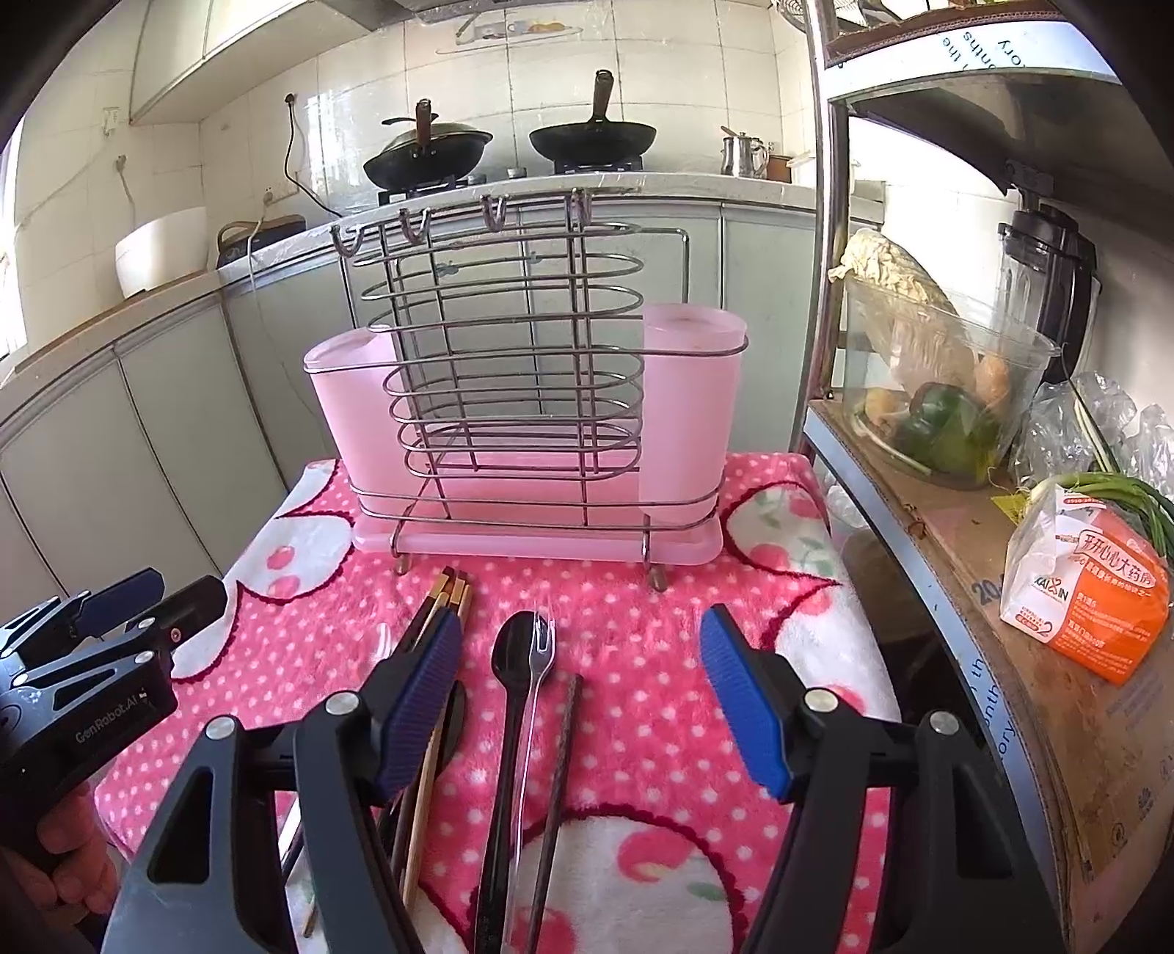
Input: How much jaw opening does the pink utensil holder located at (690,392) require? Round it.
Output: 2 in
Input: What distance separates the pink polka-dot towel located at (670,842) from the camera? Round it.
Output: 6 in
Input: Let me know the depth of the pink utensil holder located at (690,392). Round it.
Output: 9 in
